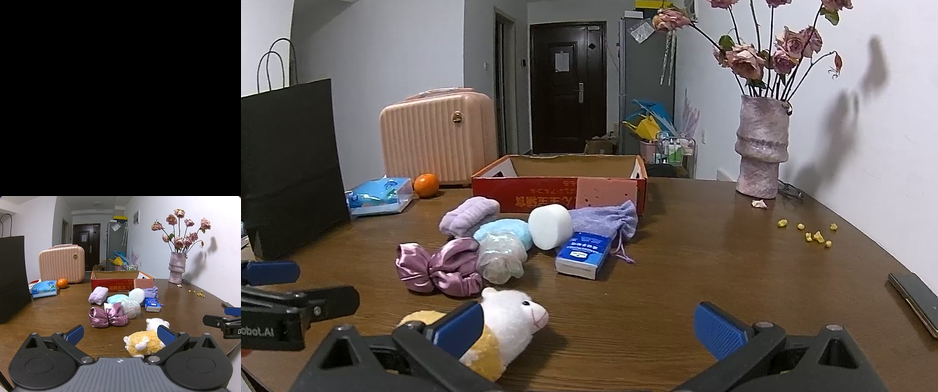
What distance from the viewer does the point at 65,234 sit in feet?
11.173

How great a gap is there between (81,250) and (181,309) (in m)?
0.614

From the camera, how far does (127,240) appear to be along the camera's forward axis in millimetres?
3027

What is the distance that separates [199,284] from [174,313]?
60.2 cm

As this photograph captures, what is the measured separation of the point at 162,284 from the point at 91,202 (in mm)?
3987

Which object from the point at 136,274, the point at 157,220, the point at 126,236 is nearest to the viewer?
the point at 136,274

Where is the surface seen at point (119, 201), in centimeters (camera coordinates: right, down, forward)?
(-3.2, -283.9, 267.9)

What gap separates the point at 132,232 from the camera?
8.251 ft

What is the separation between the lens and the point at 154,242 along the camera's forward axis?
1544 millimetres

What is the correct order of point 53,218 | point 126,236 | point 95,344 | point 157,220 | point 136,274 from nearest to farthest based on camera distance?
point 95,344
point 136,274
point 157,220
point 53,218
point 126,236

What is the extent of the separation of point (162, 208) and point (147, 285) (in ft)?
4.414

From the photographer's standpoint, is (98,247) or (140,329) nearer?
(140,329)

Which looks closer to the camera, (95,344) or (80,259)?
(95,344)

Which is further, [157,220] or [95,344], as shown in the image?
[157,220]

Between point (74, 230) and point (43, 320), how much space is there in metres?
4.939

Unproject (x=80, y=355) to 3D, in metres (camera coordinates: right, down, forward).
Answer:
(-0.025, 0.038, 0.062)

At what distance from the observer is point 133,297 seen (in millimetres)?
436

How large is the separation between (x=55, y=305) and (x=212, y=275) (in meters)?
0.985

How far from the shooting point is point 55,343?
0.076 m

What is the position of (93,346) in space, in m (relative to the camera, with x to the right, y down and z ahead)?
(-0.065, 0.123, 0.247)

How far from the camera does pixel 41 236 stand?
2085 mm

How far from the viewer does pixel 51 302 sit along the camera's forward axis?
44.1cm

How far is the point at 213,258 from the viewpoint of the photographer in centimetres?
60.0
